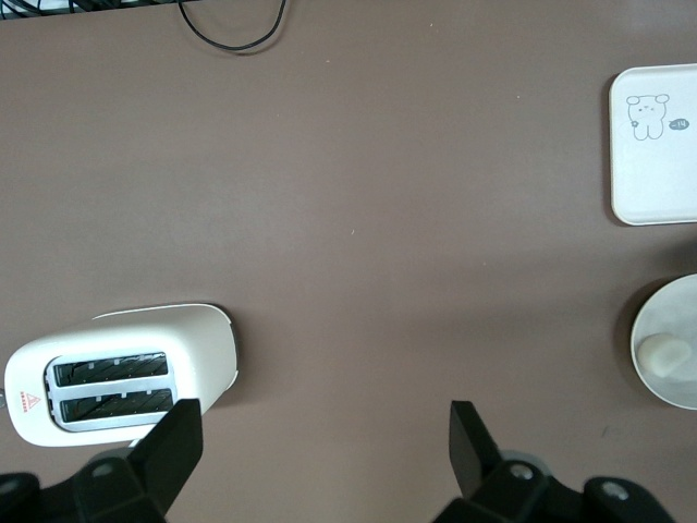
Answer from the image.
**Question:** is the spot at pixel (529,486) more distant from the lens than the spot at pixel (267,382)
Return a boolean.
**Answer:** false

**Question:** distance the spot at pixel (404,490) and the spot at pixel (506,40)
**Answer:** 67.3 centimeters

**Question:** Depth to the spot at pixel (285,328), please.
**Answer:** 61.9 centimeters

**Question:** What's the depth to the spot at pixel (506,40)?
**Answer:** 59.3 centimeters

